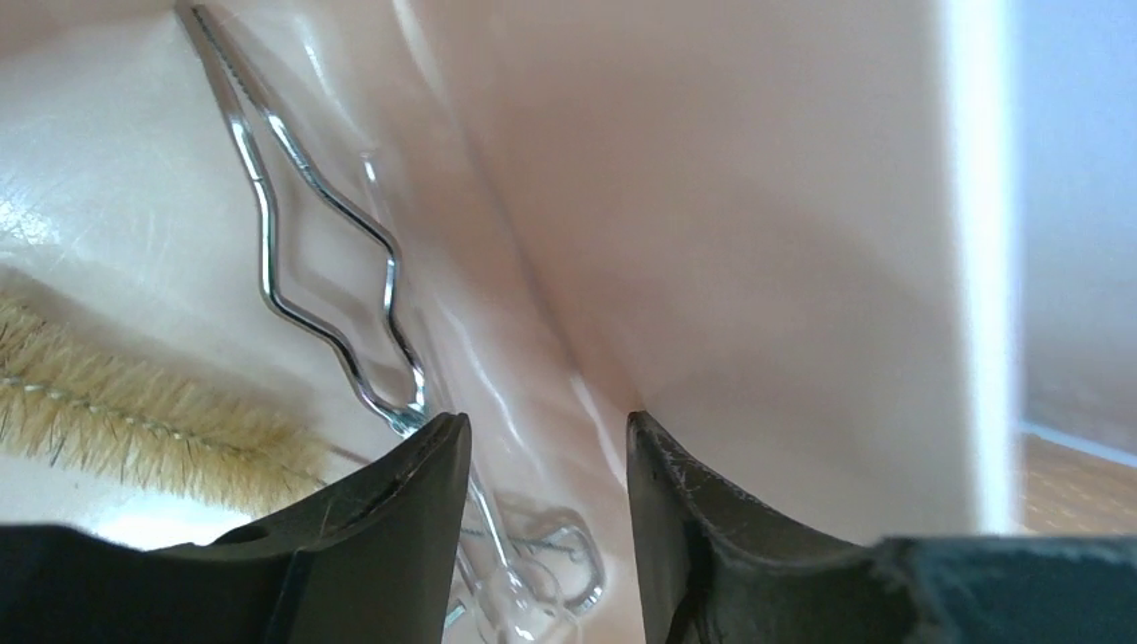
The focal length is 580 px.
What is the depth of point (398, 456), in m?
0.106
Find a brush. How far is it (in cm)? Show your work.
Pixel: (107, 416)
Edge pixels: (121, 481), (168, 371)
Span in pixels = √((168 - 121)² + (481 - 371)²) = 120 px
Physical span ≈ 3.0 cm
Depth = focal length × physical span / span in pixels = 580 × 3.0 / 120 = 14.5 cm
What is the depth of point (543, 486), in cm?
21.3
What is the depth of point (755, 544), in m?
0.068
